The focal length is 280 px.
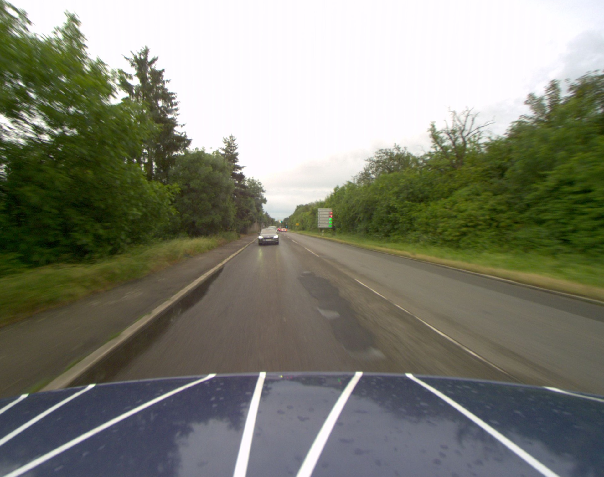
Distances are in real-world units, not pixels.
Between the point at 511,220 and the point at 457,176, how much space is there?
24.5 feet

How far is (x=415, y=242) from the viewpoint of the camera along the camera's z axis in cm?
2114

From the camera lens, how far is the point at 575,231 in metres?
12.6

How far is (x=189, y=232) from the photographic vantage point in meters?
22.2

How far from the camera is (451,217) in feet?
61.7

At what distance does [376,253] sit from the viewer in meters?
16.8

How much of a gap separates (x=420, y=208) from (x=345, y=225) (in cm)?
2042

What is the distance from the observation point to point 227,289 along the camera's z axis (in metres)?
7.69

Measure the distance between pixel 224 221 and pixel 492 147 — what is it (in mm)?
21319

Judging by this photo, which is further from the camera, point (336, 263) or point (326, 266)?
point (336, 263)

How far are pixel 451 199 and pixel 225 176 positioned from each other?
16035 mm

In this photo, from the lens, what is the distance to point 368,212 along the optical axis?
107ft

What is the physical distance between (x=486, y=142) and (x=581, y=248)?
14095 millimetres

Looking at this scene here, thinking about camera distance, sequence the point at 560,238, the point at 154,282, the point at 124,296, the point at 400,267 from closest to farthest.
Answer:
the point at 124,296
the point at 154,282
the point at 400,267
the point at 560,238

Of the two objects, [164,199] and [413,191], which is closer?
[164,199]

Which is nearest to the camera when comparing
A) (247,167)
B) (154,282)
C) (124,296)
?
(124,296)

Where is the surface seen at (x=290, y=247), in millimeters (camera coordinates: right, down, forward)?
(-997, 647, 20582)

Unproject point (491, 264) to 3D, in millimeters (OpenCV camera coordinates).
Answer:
(7561, 1028, 12861)

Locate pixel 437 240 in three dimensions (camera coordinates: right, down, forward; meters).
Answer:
(8.24, 0.07, 19.12)

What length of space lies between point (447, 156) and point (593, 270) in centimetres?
1604

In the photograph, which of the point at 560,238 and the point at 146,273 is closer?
the point at 146,273

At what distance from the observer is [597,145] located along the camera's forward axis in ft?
48.6

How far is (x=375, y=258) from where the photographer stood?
1482 cm
